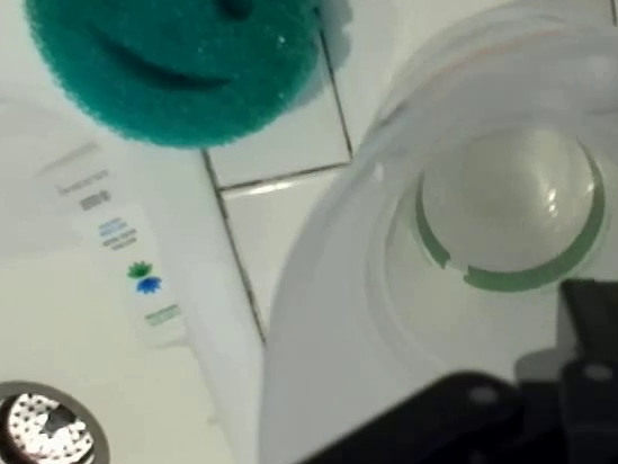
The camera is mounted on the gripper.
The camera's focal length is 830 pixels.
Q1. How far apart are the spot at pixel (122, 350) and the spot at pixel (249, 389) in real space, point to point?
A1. I'd say 24.7 centimetres.

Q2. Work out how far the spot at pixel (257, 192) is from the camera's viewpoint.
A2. 34.4 centimetres, roughly.

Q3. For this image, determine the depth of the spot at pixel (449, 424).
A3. About 11.1 centimetres.

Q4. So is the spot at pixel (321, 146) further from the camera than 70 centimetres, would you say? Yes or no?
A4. no

